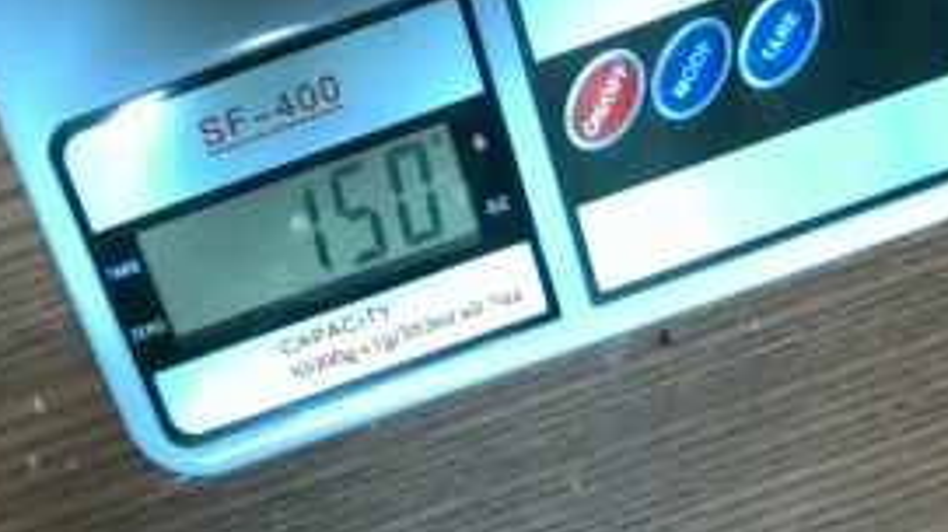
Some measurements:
How wide is the display at [365, 211], for grasping purposes? (in millimeters) A rough figure will do.
18
Determine the length of the display at [365, 211]. (in millimeters) A rough figure will do.
52
Q: distance between the scale at [449, 103] and the display at [365, 211]? (in millimeters) A rough figure will do.
21
What distance separates the display at [365, 211] from the camera? (in millimeters) A rough figure will do.
181
